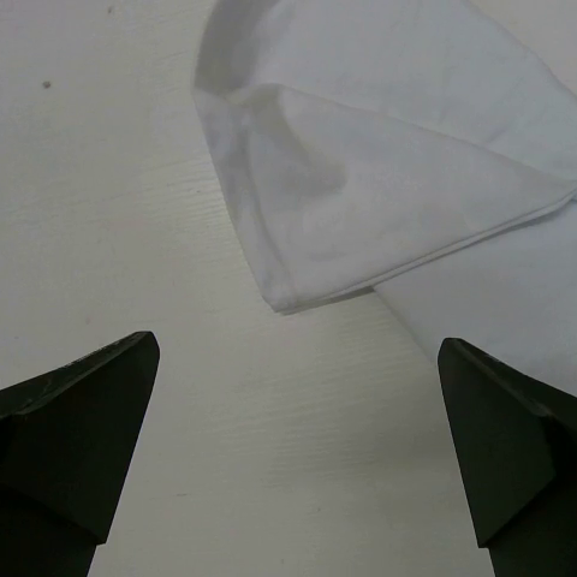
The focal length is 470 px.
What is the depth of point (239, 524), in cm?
34.3
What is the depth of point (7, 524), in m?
0.079
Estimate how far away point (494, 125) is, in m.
0.291
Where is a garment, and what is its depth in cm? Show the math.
Pixel: (400, 150)
Opposite edges: (415, 335), (507, 34)
Apparent size = sqrt((507 - 415)^2 + (335 - 34)^2) = 315 px
True size: about 19.6 cm
Depth = focal length * true size / apparent size = 470 * 19.6 / 315 = 29.2 cm
